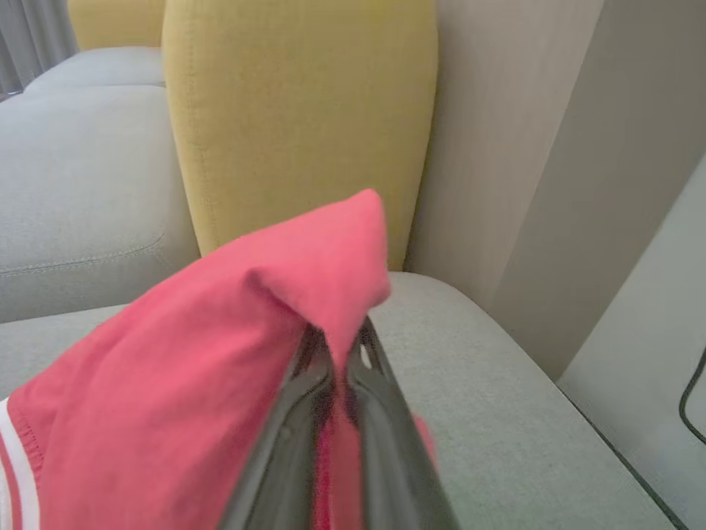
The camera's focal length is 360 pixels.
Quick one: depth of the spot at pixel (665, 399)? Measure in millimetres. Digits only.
477
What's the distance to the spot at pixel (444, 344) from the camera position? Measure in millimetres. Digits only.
338
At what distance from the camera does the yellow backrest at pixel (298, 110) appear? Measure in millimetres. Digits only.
388
